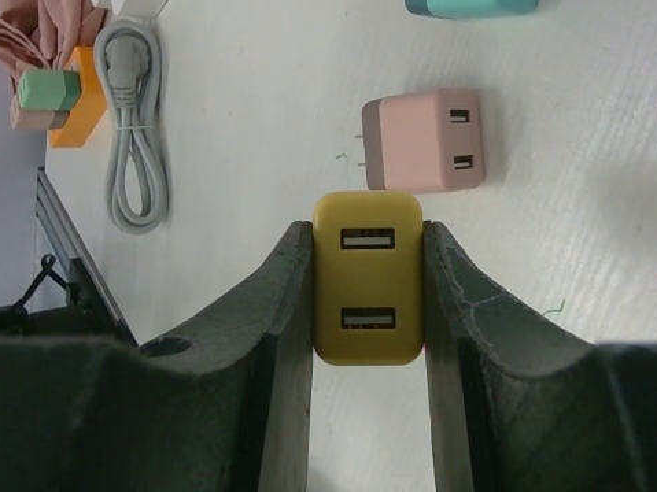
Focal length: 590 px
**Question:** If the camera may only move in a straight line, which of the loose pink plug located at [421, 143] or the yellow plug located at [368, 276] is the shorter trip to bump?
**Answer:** The yellow plug

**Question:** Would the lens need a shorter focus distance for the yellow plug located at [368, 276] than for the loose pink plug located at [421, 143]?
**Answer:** Yes

